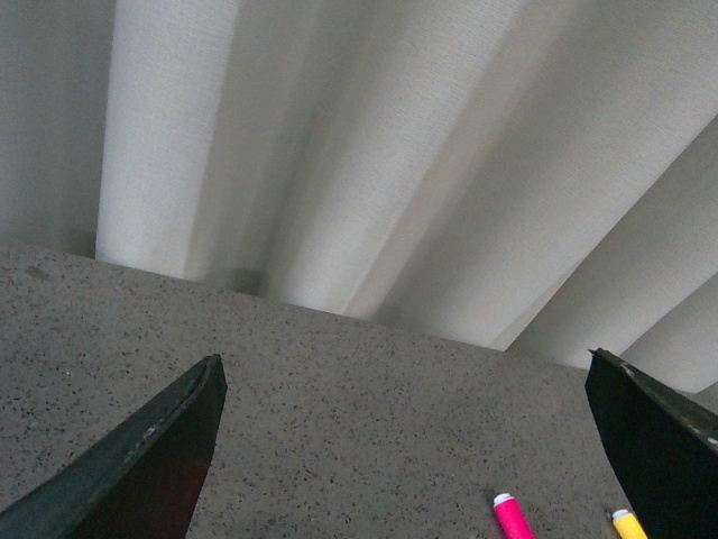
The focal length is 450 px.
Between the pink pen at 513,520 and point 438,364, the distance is 146 millimeters.
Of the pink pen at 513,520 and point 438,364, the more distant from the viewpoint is point 438,364.
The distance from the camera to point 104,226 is 335 millimeters.
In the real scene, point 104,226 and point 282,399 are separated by 187 millimeters, point to point.
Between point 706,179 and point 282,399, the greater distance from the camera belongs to point 706,179.
